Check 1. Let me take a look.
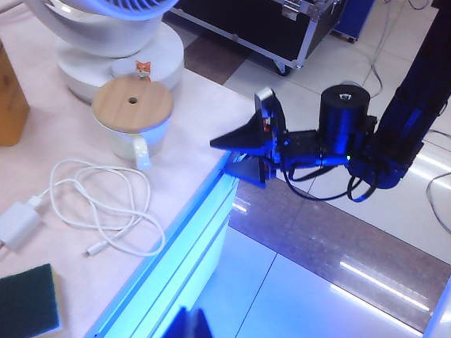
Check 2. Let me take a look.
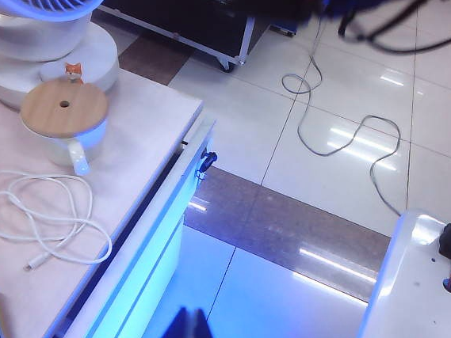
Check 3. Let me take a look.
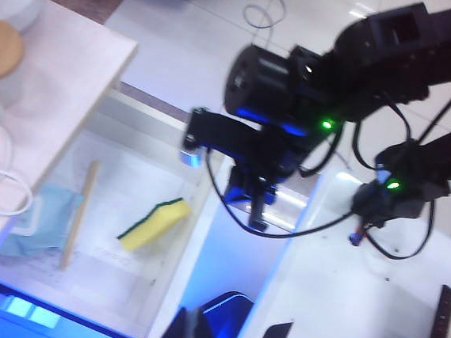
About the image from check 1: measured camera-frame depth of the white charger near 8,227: 414 mm
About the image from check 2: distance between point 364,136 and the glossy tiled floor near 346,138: 99 mm
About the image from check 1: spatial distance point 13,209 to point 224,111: 339 mm
